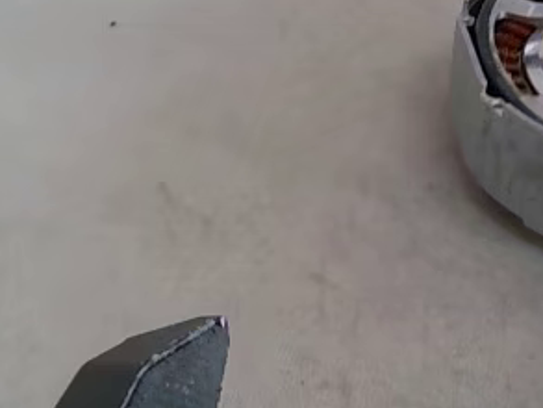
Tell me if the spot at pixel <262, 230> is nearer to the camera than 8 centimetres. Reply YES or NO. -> NO
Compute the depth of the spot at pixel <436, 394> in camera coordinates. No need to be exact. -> 11 centimetres
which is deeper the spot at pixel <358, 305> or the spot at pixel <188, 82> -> the spot at pixel <188, 82>
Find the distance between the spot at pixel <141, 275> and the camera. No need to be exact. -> 14 centimetres
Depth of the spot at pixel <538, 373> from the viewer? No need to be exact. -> 11 centimetres
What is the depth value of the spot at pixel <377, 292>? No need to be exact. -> 13 centimetres
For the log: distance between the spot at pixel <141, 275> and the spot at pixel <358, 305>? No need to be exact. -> 4 centimetres
